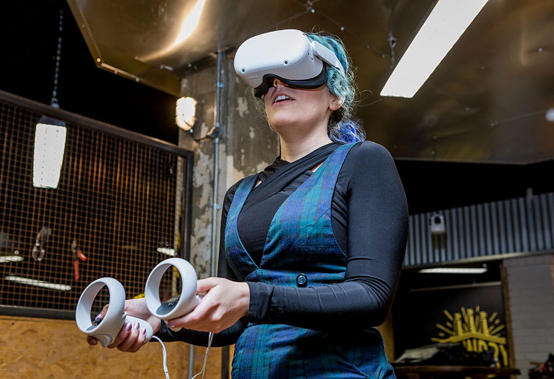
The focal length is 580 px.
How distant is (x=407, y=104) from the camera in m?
5.07

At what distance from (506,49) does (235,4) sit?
6.58 feet

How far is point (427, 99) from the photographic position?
497 cm

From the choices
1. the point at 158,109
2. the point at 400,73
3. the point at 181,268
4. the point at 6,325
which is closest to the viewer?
the point at 181,268

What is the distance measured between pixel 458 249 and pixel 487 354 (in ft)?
6.60

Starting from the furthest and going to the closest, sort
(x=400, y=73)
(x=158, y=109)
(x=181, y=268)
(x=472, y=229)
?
(x=472, y=229) > (x=158, y=109) > (x=400, y=73) > (x=181, y=268)

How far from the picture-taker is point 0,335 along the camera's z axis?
2.75 metres

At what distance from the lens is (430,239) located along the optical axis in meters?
9.50

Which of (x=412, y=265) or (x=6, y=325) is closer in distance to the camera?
(x=6, y=325)

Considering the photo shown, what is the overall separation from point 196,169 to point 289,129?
312 centimetres

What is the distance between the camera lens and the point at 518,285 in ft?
28.4

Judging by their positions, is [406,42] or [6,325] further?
[406,42]

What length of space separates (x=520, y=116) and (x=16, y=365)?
4554mm

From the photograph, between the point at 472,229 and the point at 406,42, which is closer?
the point at 406,42

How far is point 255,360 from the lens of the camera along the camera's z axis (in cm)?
90

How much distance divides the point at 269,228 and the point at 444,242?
8793 mm

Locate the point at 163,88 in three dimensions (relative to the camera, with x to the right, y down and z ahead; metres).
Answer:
(-0.95, -0.84, 4.88)

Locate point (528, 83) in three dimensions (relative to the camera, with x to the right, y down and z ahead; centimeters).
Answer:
(204, -86, 473)

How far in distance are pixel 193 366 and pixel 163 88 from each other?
2398 millimetres

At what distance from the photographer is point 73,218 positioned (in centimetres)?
554

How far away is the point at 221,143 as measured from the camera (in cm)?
407

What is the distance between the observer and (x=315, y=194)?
94 cm

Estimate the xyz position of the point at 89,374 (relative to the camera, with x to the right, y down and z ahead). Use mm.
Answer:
(-965, 953, 2996)
